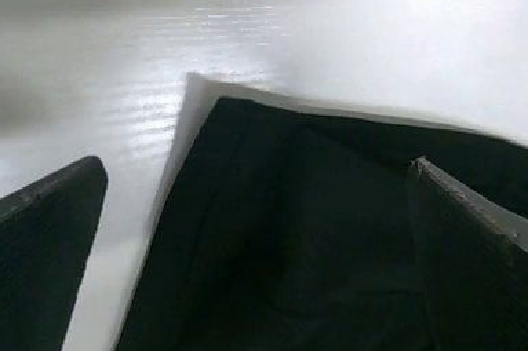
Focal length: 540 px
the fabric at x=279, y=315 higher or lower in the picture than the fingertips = lower
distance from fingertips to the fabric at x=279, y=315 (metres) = 0.106
